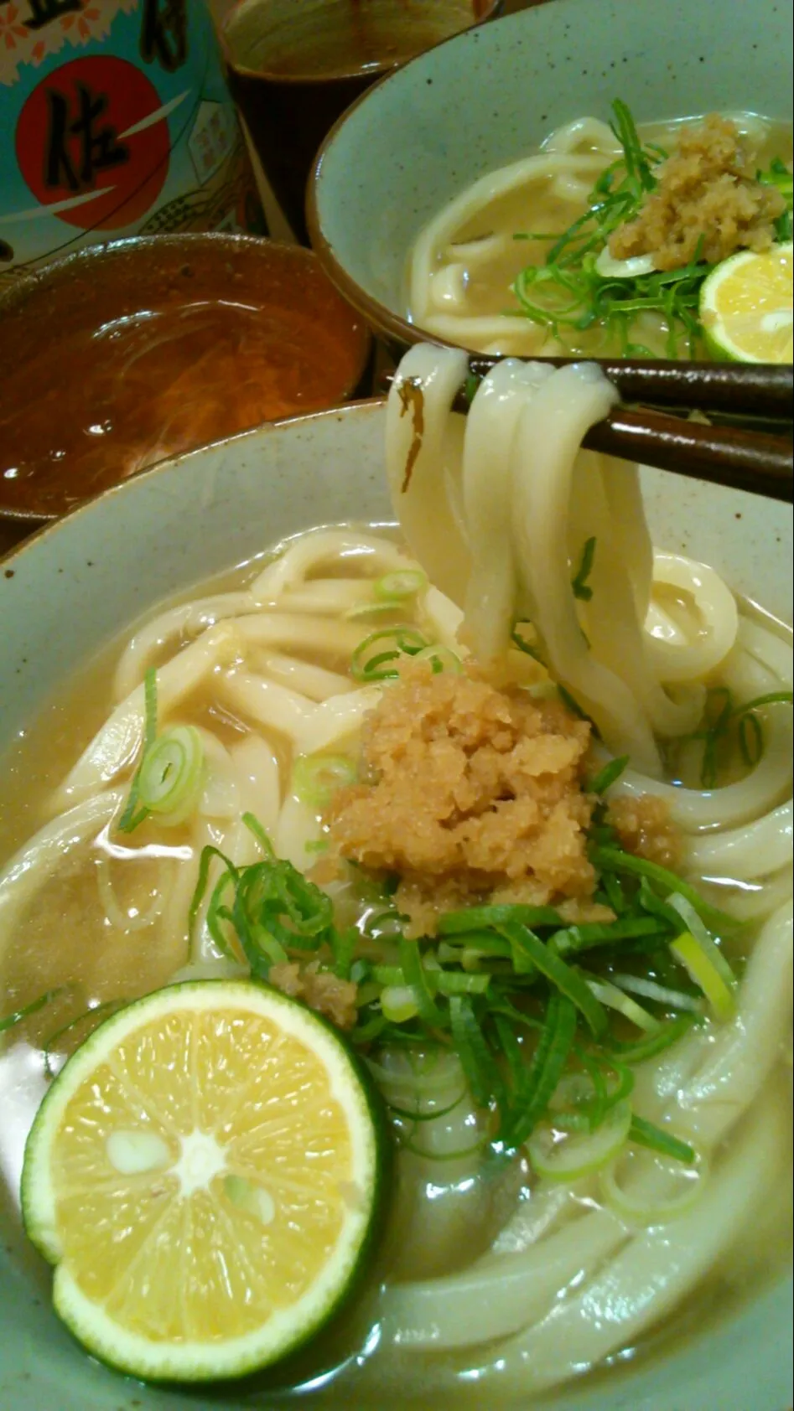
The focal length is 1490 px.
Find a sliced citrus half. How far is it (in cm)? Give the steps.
Position in the image: (204, 1181)
Endpoints: (150, 1376), (260, 986)
Apparent span = √((260 − 150)² + (1376 − 986)²) = 405 px
Physical span ≈ 4.5 cm
Distance from the camera = focal length × physical span ÷ apparent span = 1490 × 4.5 ÷ 405 = 16.6 cm
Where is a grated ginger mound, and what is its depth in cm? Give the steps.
Position in the image: (468, 798)
Endpoints: (363, 750), (592, 868)
Apparent span = √((592 − 363)² + (868 − 750)²) = 258 px
Physical span ≈ 3.1 cm
Distance from the camera = focal length × physical span ÷ apparent span = 1490 × 3.1 ÷ 258 = 17.9 cm
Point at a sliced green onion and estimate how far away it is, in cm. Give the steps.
Position in the image: (147, 744)
Endpoints: (129, 831), (154, 668)
Apparent span = √((154 − 129)² + (831 − 668)²) = 165 px
Physical span ≈ 2.3 cm
Distance from the camera = focal length × physical span ÷ apparent span = 1490 × 2.3 ÷ 165 = 20.8 cm
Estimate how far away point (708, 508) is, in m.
0.225
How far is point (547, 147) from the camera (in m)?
0.324
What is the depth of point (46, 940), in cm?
20.4
